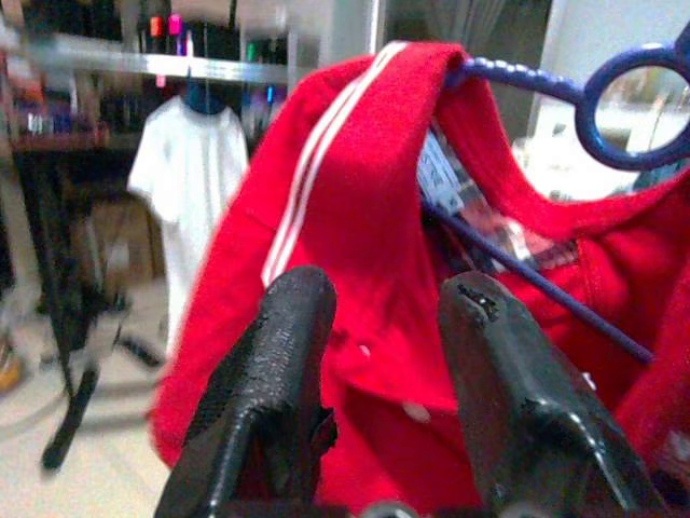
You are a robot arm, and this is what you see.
- Give the depth of the spot at column 314, row 287 relative to the camera. Reply in plain English.
- Roughly 0.084 metres.
- how far away is the spot at column 381, row 220 from the spot at column 258, row 360
Reply in plain English.
- Approximately 0.135 metres.
- Find which of the spot at column 401, row 146 and the spot at column 258, row 360 lies farther from the camera. Reply in plain English.
- The spot at column 401, row 146, by depth.
